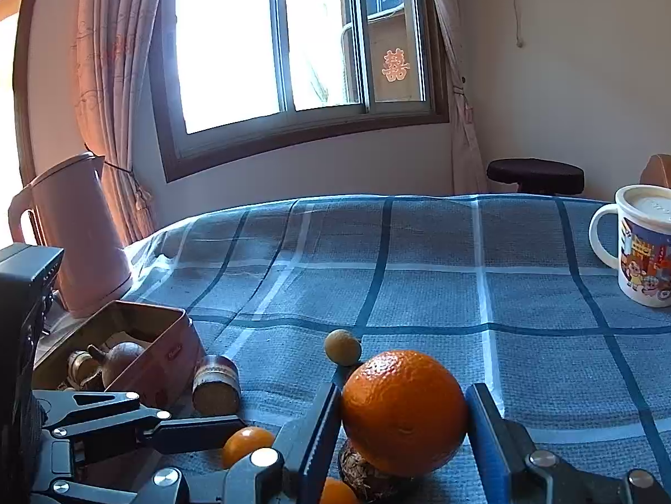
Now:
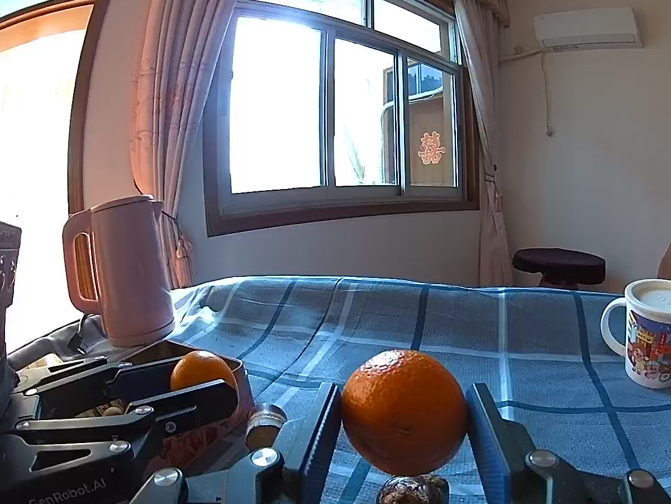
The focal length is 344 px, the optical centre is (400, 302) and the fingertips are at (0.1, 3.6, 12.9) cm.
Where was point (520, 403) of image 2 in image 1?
[503, 325]
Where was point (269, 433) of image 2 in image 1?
[217, 392]
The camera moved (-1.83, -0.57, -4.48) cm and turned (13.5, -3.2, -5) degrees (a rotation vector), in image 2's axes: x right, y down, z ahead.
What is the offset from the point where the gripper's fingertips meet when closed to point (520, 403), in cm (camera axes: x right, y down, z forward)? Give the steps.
Match in image 1: (503, 325)
Lens distortion: too large to triangulate
Estimated depth ≈ 29.2 cm
Right of the camera ≈ 11.0 cm
Down from the camera ≈ 9.2 cm
Offset = (right, down, depth) - fingertips = (11.0, 9.2, 29.2) - (0.1, 3.6, 12.9) = (10.9, 5.6, 16.3) cm
Is that point where the fingertips would close? no
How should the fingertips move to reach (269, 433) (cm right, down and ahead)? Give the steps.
Match in image 1: (217, 392)
Lens distortion: too large to triangulate
Estimated depth ≈ 22.8 cm
Right of the camera ≈ -9.7 cm
Down from the camera ≈ 9.6 cm
Offset = (right, down, depth) - fingertips = (-9.7, 9.6, 22.8) - (0.1, 3.6, 12.9) = (-9.8, 6.0, 9.9) cm
Is that point where the fingertips would close? no
